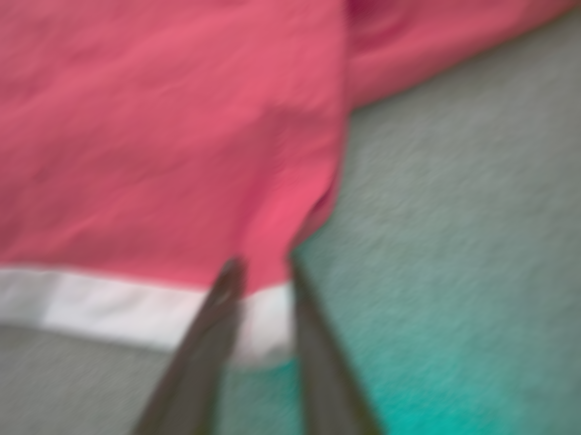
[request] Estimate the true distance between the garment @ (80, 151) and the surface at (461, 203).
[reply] 128 millimeters
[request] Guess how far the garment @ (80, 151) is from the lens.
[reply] 99 millimeters
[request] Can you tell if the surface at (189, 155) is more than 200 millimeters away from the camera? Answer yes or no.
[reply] no
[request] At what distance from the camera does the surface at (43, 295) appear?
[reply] 93 millimeters
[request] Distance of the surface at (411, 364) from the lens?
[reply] 85 millimeters
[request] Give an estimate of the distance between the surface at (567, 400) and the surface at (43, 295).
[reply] 161 millimeters
